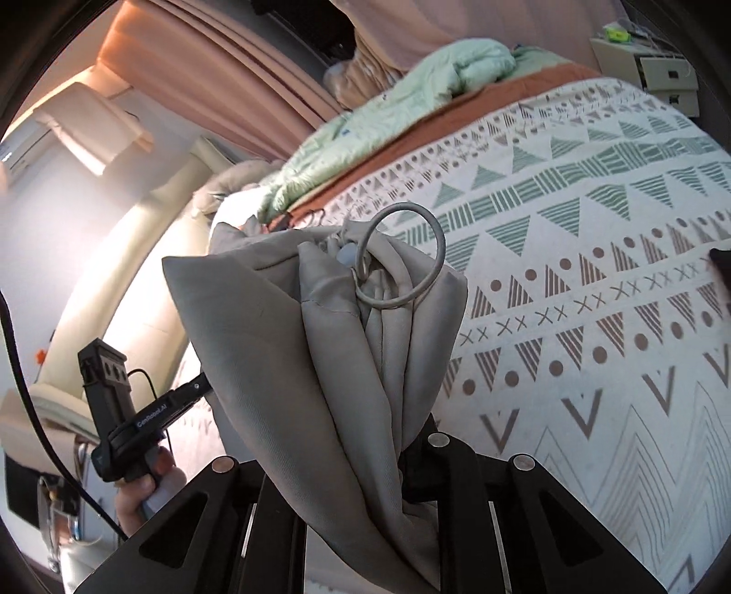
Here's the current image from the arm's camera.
more distant: the spot at (510,114) or the spot at (561,516) - the spot at (510,114)
more distant: the spot at (521,118) or the spot at (257,351) - the spot at (521,118)
more distant: the spot at (360,376) or the spot at (166,314) - the spot at (166,314)
the spot at (478,330) distance to camera - 29 cm
the spot at (257,351)–the spot at (166,314) distance - 134 cm
the spot at (521,118) to the spot at (561,516) dist - 64 cm
spatial distance the spot at (510,114) to the spot at (360,376) - 66 cm
